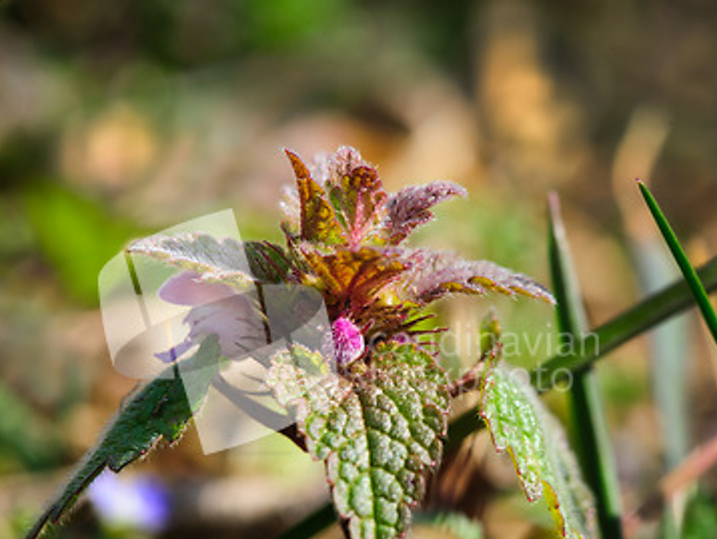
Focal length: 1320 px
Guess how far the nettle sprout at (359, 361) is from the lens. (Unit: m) 0.118 meters.
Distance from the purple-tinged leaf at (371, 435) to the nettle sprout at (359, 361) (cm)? approx 0.9 centimeters
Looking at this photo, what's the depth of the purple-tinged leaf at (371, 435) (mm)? It's about 111 millimeters away.
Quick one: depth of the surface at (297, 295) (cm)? It's 11.8 centimeters away.
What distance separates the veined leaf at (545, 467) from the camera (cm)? Roughly 11.6 centimeters from the viewpoint.
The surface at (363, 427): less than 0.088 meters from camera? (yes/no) no
